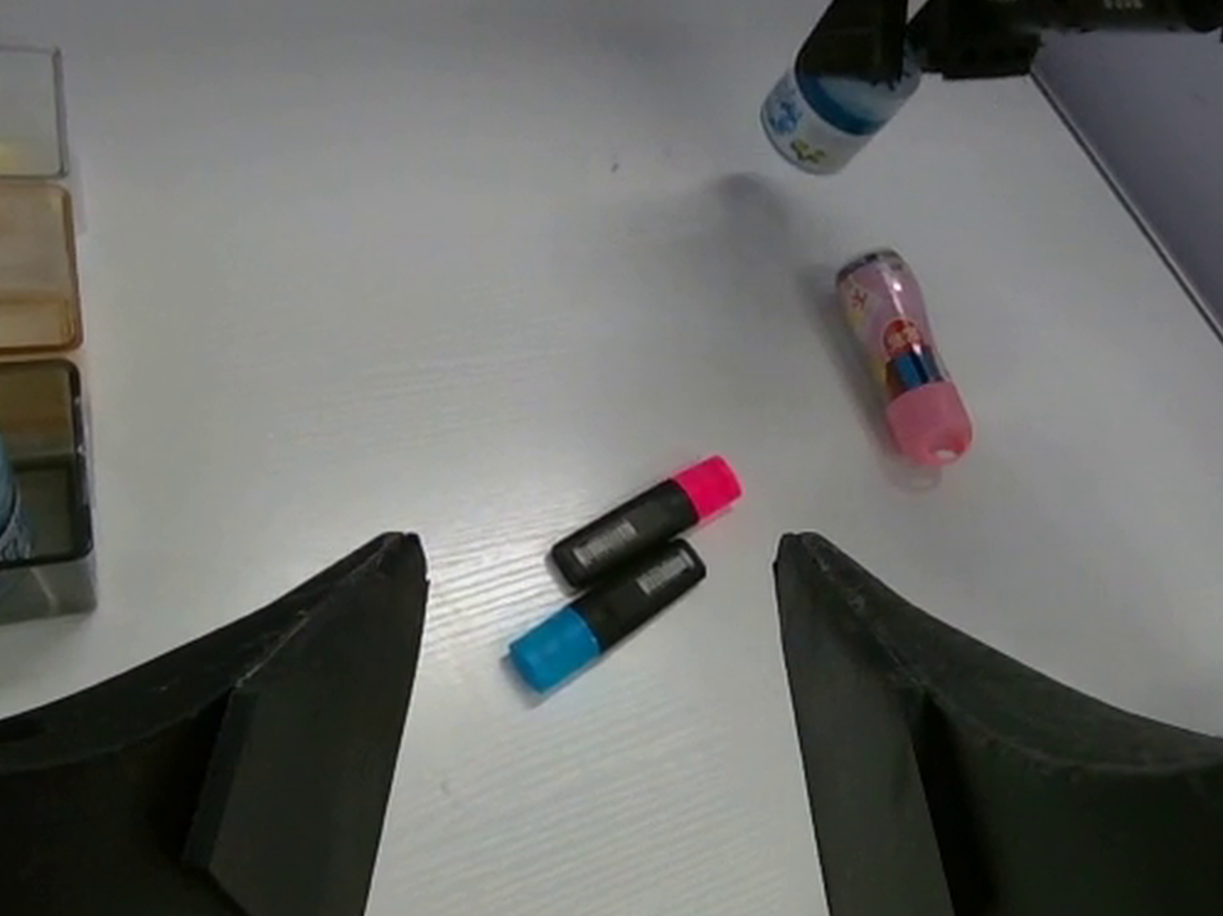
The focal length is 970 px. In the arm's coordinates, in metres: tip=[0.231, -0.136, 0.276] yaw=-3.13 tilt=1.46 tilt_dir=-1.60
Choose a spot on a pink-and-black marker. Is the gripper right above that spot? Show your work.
Pink-and-black marker: pixel (702, 491)
Going straight down, the gripper lands at: (382, 846)
Offset right in the image ≈ 0.132 m
Offset up in the image ≈ 0.169 m
Image right, in the arm's axes = (cos(yaw), sin(yaw)) = (cos(-3.13), sin(-3.13)) = (-1.000, -0.012)
Image up, in the arm's axes = (-sin(yaw), cos(yaw)) = (0.012, -1.000)
Move = offset right × image right + offset up × image up = 0.132 × (-1.000, -0.012) + 0.169 × (0.012, -1.000) = (-0.130, -0.171) m
Goal = tip + move = (0.231, -0.136) + (-0.130, -0.171) = (0.101, -0.307) m
Length of the move = √((-0.130)² + (-0.171)²) = 0.215 m
Lined up (within 0.02 m)? 0.215 ≥ 0.02, so no
